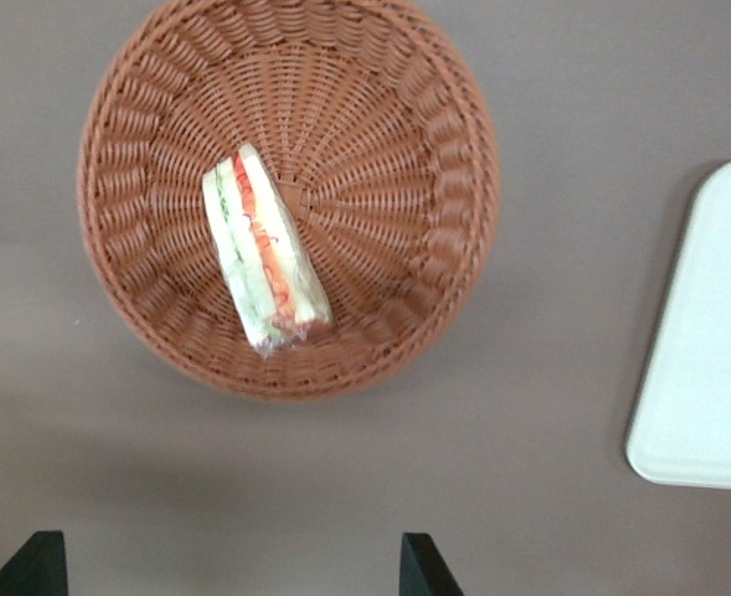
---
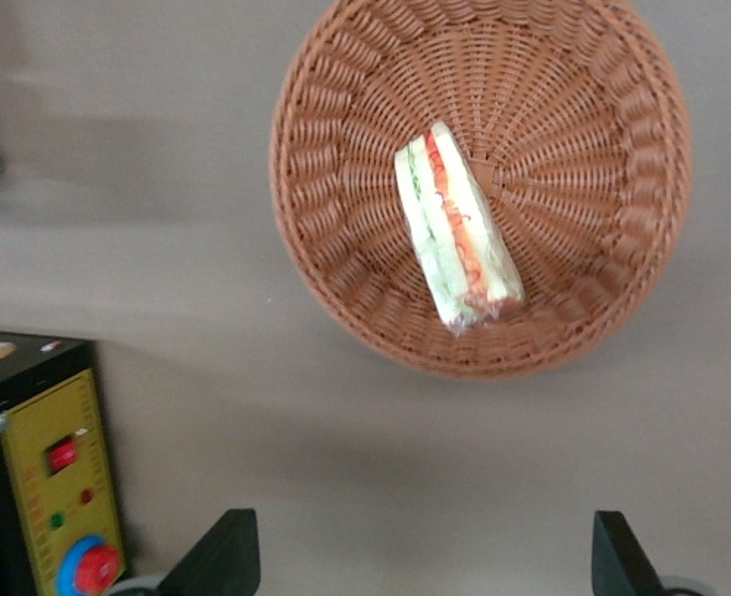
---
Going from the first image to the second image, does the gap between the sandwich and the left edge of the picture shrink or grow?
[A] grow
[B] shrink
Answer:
[A] grow
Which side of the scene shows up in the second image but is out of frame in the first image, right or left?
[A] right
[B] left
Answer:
[B] left
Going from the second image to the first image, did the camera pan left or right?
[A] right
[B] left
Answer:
[A] right
